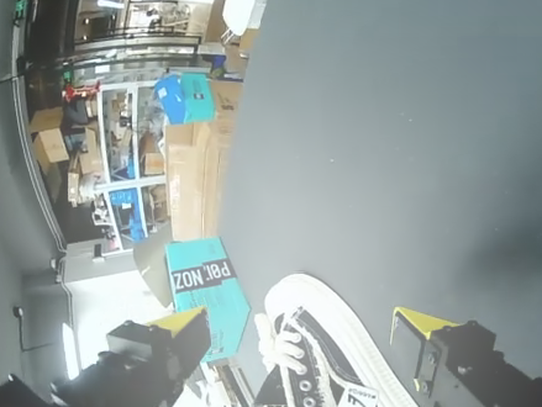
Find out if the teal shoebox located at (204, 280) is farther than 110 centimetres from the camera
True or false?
false
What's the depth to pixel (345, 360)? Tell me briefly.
The camera is 20.5 centimetres from pixel (345, 360).
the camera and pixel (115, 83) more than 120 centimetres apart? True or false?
true
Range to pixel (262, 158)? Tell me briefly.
Around 38.9 centimetres.
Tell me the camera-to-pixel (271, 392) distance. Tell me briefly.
Close to 19.6 centimetres.
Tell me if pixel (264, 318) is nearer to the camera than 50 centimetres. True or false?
true
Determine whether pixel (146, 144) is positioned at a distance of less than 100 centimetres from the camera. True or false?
false
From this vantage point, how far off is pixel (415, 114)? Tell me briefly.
Approximately 15.9 centimetres.
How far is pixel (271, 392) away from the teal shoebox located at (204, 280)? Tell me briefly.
Around 38.1 centimetres.
